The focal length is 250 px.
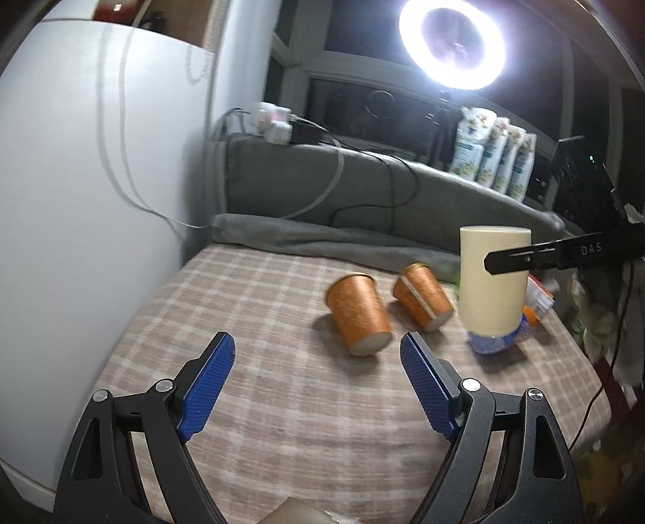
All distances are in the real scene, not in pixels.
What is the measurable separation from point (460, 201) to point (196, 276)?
50.0 centimetres

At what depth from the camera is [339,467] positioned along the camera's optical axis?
0.532 ft

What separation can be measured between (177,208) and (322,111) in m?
0.95

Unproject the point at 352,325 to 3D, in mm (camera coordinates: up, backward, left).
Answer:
(-63, -267, -37)

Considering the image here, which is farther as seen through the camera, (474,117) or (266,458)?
(474,117)

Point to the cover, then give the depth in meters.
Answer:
[262, 298], 0.344 meters

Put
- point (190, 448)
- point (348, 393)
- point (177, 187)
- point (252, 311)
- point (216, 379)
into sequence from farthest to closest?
point (177, 187)
point (252, 311)
point (348, 393)
point (190, 448)
point (216, 379)

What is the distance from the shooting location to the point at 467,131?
521 mm

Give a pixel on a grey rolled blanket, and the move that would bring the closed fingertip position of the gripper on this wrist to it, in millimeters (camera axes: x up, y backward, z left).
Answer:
(323, 238), offset (90, -327, -9)

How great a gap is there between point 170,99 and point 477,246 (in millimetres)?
454

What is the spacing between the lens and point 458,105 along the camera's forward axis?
86.5 centimetres

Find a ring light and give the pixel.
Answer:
[452, 40]

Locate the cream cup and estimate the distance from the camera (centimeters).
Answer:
(492,278), 16.5 centimeters

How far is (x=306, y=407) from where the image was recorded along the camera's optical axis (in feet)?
0.70

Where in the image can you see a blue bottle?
[496,341]

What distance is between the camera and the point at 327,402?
222 mm

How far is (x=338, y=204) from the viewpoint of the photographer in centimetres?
46.0

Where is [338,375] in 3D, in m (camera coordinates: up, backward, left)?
(-0.116, -0.252, -0.021)

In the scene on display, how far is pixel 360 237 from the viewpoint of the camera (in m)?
0.46

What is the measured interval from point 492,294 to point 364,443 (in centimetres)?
17.4

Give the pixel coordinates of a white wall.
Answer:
(100,202)

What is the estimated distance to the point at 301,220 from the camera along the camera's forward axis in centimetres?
48.5

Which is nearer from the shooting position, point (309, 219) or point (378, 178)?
point (378, 178)
